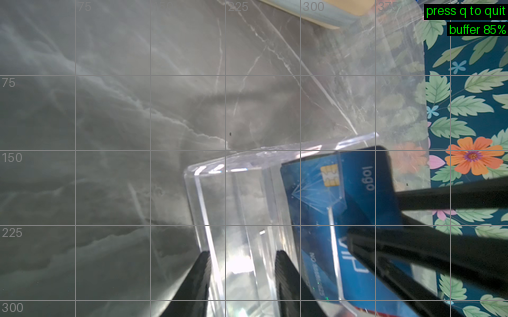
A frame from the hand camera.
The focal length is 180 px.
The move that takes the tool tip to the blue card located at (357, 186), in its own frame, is 5.6 centimetres to the right, 3.7 centimetres up and 1.0 centimetres forward.
